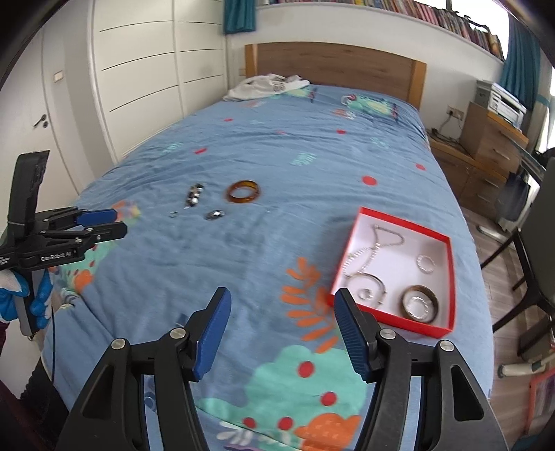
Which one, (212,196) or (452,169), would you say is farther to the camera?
(452,169)

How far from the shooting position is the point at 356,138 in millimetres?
763

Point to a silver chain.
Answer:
(372, 250)

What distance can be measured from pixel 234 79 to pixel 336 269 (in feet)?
7.37

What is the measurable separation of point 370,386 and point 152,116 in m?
1.76

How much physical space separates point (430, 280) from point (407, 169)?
0.46m

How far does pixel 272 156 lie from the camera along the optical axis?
24.10 inches

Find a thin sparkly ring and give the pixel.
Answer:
(426, 263)

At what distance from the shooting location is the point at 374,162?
0.63 metres

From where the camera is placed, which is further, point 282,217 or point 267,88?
point 267,88

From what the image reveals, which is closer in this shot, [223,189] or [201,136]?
[223,189]

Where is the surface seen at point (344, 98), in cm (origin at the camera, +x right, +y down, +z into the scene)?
(40.9, -91.4, 115.3)

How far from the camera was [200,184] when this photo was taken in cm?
51.3

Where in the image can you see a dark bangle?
(419, 303)

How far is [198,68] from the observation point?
4.342ft

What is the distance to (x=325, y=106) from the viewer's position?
1.11 m

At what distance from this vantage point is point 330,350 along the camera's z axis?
0.26 metres

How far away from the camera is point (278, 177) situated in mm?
532

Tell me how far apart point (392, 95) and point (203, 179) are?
5.365ft

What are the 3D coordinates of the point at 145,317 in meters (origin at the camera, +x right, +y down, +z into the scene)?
(-0.227, 0.134, 0.285)
